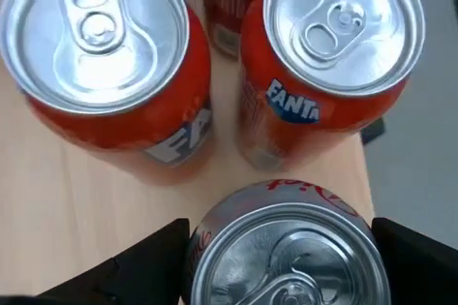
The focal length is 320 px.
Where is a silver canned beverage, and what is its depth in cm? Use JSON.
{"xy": [287, 285], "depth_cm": 8.7}
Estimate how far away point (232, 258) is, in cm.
8.6
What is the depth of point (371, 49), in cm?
10.3
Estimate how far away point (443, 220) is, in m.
1.281
